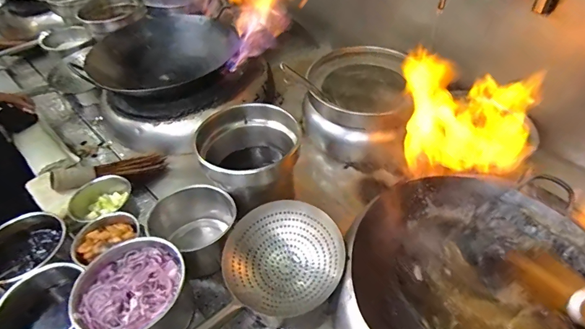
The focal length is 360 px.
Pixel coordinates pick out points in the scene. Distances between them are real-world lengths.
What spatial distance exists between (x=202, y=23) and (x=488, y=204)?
0.910 m

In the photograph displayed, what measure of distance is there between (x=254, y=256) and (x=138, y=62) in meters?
0.660

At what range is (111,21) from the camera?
111.8 centimetres

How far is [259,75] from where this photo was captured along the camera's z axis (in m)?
1.001

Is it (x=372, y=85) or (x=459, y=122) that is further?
(x=372, y=85)

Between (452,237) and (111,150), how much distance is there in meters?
0.857

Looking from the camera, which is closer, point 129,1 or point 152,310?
point 152,310

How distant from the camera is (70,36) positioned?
3.861 ft

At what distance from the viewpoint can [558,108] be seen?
0.845 metres

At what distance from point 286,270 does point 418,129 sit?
14.75 inches

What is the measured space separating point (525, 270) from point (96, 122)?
1084 mm

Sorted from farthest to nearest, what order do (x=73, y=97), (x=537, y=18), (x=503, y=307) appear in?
(x=73, y=97) > (x=537, y=18) > (x=503, y=307)

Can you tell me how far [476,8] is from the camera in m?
0.816

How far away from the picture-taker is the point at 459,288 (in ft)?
1.941

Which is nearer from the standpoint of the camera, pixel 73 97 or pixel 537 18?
pixel 537 18

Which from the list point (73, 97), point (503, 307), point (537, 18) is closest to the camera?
point (503, 307)

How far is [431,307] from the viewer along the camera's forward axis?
0.570 m

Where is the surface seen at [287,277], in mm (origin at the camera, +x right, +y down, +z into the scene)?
(-8, 221, 706)

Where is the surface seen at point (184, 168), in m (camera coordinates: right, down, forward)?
(-0.278, 0.011, 0.953)

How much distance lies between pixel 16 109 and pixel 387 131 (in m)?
0.921

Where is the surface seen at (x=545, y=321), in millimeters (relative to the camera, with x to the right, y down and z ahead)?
(391, 241, 533)

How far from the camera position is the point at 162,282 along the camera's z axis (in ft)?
2.008

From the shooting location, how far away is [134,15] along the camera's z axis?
111.8 cm
